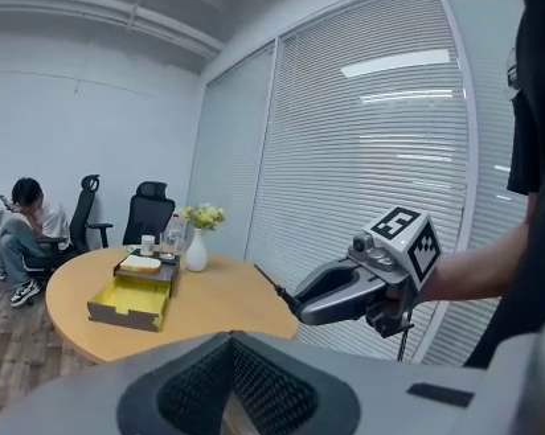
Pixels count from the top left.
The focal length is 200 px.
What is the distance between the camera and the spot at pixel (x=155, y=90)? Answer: It's roughly 180cm from the lens.
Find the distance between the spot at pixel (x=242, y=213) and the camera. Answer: About 140cm from the camera.
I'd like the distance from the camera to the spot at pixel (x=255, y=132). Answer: I'd estimate 137cm.
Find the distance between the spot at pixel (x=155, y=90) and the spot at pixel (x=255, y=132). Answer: Around 151cm.
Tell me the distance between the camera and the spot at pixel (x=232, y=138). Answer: About 158cm from the camera.
